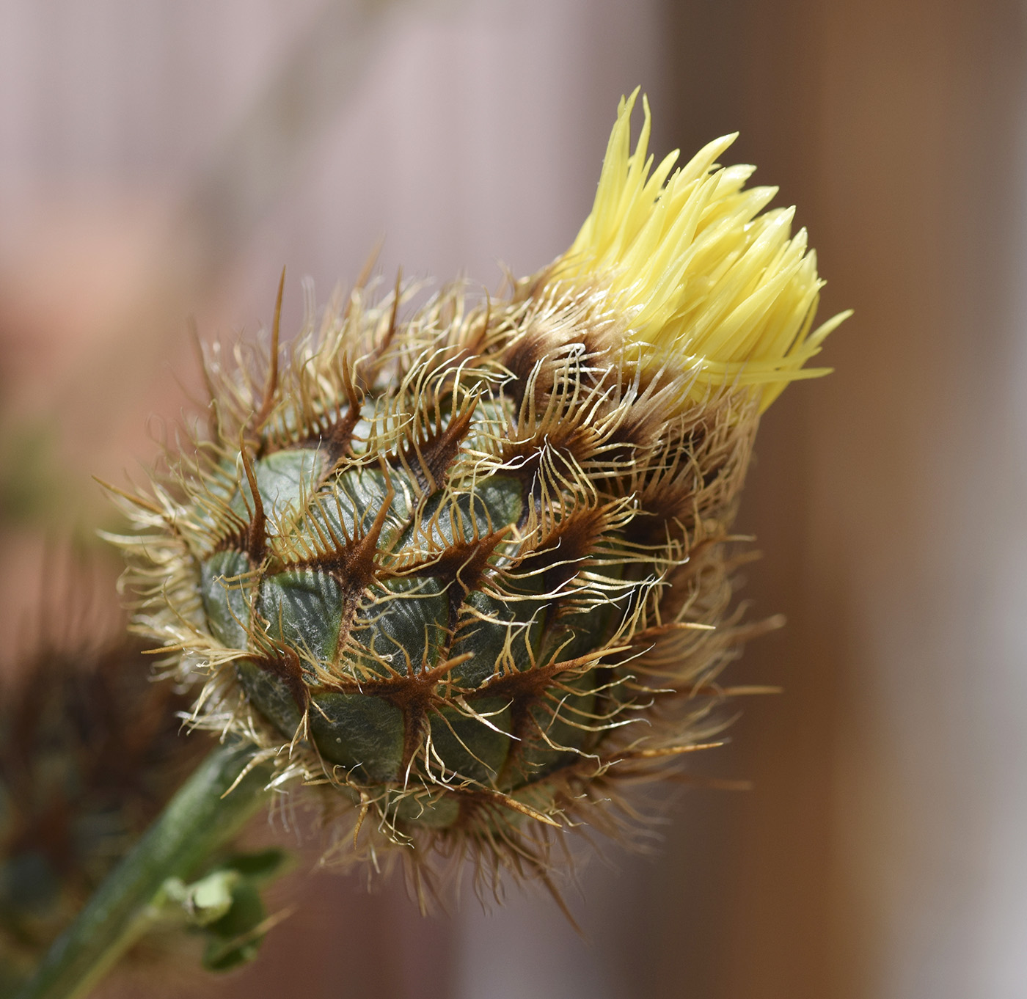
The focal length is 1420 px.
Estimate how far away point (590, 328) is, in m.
0.06
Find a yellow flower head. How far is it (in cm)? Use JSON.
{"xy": [489, 526], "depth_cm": 5.9}
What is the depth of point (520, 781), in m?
0.06
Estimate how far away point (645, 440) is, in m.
0.06
